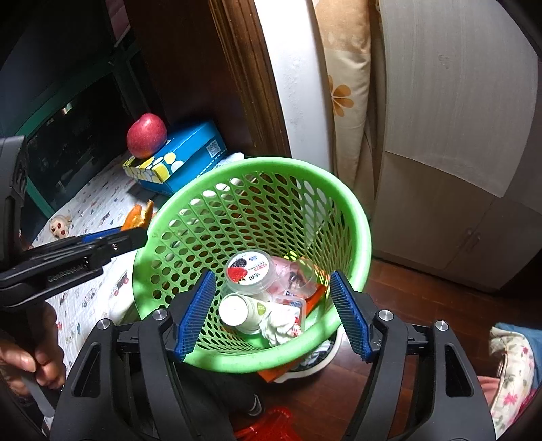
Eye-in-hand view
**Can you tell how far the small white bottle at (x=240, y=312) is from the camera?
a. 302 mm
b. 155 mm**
a

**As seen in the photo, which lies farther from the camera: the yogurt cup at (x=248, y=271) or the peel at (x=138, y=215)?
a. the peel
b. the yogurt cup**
b

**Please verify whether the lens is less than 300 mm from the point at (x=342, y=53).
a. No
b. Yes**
a

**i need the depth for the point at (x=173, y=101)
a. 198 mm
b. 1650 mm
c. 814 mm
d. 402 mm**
d

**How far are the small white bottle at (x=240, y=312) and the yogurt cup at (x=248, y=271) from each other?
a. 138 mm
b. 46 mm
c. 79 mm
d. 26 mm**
c

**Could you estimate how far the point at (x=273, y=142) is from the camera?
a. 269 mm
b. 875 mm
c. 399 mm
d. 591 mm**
c

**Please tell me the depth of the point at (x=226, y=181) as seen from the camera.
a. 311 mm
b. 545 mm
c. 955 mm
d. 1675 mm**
a

